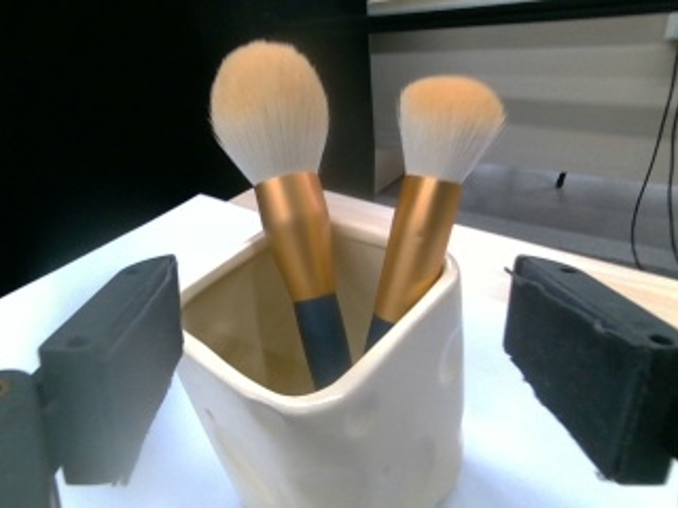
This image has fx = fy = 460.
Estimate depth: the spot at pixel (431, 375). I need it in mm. 141 millimetres
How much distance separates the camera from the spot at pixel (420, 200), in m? 0.139 metres
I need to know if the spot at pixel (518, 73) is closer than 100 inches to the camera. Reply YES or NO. YES
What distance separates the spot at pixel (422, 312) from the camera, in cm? 13.0 centimetres
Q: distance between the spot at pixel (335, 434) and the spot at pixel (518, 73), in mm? 1350 millimetres
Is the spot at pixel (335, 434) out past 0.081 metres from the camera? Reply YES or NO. YES
